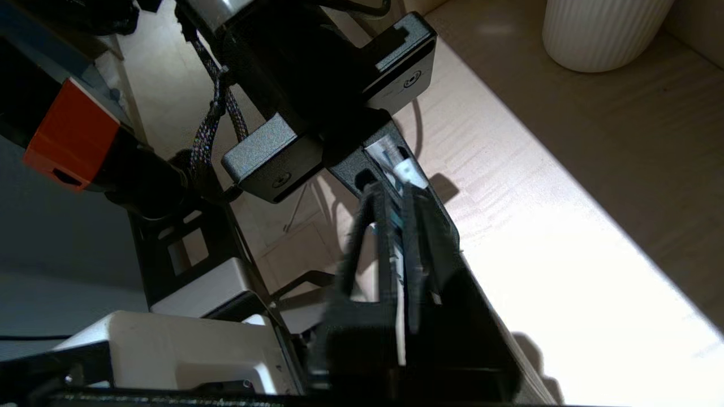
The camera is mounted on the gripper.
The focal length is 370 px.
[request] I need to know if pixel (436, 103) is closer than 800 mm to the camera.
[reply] yes
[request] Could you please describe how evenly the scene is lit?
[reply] Unevenly, with bright and dark areas
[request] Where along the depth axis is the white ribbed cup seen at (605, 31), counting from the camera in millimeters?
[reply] approximately 285 mm
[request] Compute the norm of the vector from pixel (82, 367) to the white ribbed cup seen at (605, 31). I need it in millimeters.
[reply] approximately 425 mm
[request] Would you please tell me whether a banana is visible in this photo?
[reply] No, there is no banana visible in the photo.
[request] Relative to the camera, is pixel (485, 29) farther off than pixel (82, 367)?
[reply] yes
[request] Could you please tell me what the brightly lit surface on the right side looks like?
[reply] It is a pale, flat surface with a faint wood-like grain.
